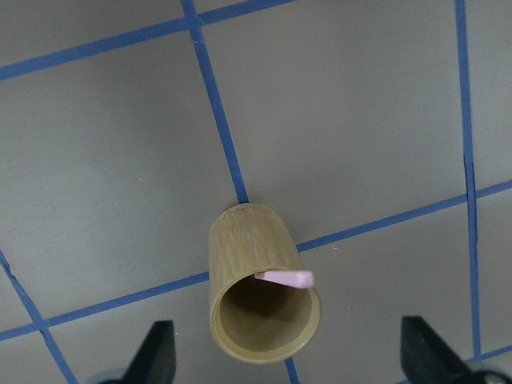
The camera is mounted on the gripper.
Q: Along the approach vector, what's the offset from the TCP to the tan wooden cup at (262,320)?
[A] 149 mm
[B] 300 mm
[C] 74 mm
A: A
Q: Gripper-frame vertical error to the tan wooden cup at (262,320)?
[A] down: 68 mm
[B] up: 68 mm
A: A
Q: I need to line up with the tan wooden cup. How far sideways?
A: Left: 9 mm
